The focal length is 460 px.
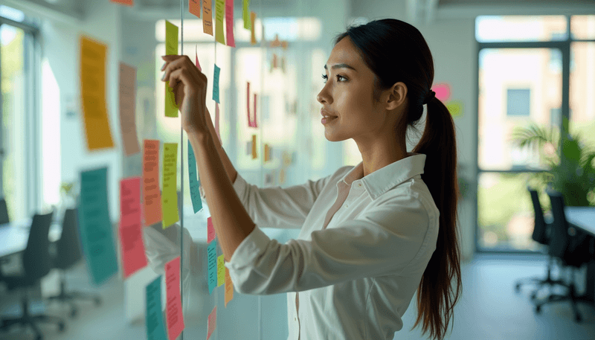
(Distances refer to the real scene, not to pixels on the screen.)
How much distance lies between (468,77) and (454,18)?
796 mm

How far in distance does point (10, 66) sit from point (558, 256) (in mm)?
4532

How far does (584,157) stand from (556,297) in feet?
6.59

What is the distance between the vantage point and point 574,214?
445 centimetres

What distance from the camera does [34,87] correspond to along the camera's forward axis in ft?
1.52

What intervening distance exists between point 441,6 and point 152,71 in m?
5.53

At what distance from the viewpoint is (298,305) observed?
3.90 ft

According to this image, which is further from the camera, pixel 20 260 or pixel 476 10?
pixel 476 10

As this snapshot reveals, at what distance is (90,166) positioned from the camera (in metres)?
0.55

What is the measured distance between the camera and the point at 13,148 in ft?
1.51

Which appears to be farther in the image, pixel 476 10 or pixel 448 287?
pixel 476 10

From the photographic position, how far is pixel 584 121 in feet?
20.6

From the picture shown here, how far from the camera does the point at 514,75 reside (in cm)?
635

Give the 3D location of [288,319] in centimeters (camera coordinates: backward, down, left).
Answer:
(-126, 41, 2)

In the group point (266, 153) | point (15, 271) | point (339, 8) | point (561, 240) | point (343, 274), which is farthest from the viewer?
point (339, 8)

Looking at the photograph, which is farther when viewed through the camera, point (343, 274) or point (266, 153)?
point (266, 153)

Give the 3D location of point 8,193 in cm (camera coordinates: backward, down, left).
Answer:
(-45, 2, 28)

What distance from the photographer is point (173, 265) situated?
87 centimetres

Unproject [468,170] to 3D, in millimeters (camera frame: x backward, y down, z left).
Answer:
(-6188, 10, -2323)

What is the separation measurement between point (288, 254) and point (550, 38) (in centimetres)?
673

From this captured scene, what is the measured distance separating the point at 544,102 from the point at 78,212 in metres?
6.93

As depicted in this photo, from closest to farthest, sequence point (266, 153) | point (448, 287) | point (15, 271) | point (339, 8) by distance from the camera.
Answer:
point (15, 271) < point (448, 287) < point (266, 153) < point (339, 8)

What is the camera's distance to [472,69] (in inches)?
239
